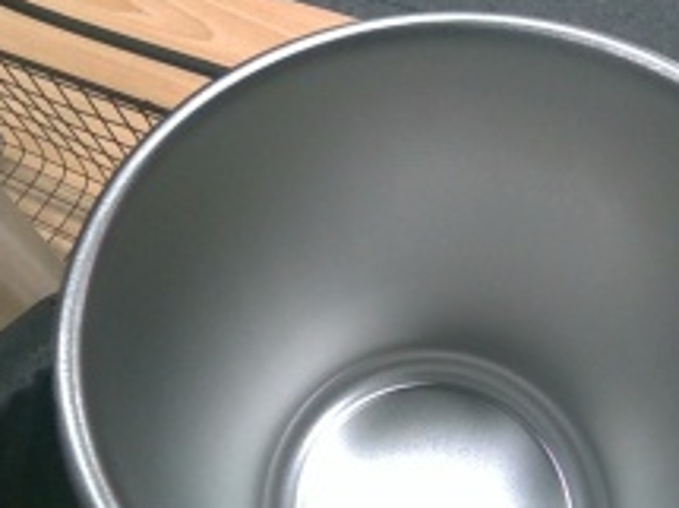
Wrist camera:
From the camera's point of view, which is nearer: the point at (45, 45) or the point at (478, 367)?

point at (478, 367)

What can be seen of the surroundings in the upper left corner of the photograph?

Light wooden slats and black mesh

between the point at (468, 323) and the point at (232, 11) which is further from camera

point at (232, 11)

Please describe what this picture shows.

The picture shows a close view into an empty, round, silver-coloured metal vessel, with light wooden slats, black mesh and dark grey areas visible around it.

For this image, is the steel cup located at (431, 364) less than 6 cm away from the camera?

No

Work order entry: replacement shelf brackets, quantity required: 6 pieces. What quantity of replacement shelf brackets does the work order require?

6 pieces

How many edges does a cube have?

Twelve edges

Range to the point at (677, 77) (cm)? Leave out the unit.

7.7

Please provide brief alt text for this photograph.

Close-up of the inside of an empty metal cup or bowl.

